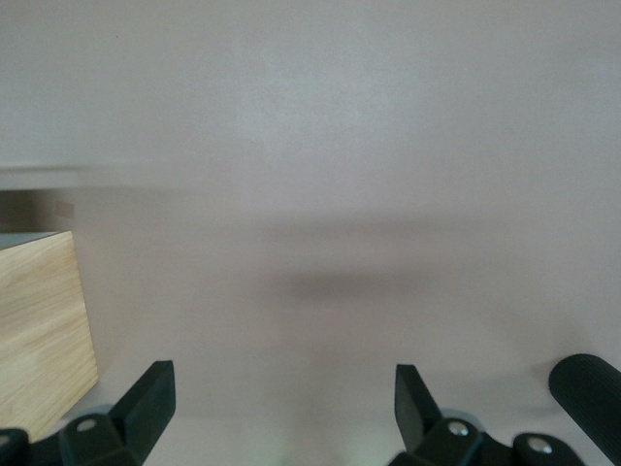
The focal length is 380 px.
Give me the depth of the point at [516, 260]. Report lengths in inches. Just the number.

21.0

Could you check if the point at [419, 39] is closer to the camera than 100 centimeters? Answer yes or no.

yes

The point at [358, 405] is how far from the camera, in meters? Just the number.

0.600

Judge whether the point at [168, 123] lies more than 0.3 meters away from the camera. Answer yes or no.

yes

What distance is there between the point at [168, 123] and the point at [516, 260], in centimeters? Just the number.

52.7

